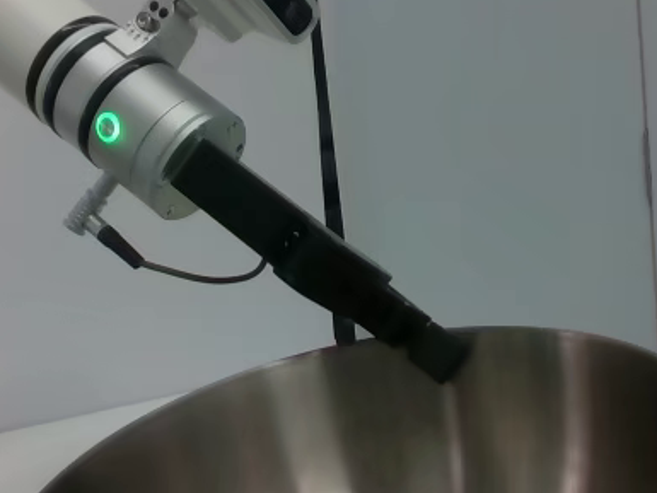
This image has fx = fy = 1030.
Please verify whether the lens is less than 46 inches from the spot at pixel (480,239). Reply YES or NO.
YES
Say the depth of the spot at pixel (69,314). Report lengths in inches. Tell me briefly.
It's roughly 35.0 inches from the lens.
Which is nearest the camera out of the spot at pixel (582,127) and the spot at pixel (297,57)? Tell me briefly.
the spot at pixel (582,127)
What's the z-distance of the spot at pixel (287,352) from the camera? Report lengths in inches. Tell me briefly.
I'd say 39.6 inches.
What's the z-distance of the spot at pixel (475,255) from the camera? Report lengths in inches. Tell me briefly.
It's 33.6 inches away.
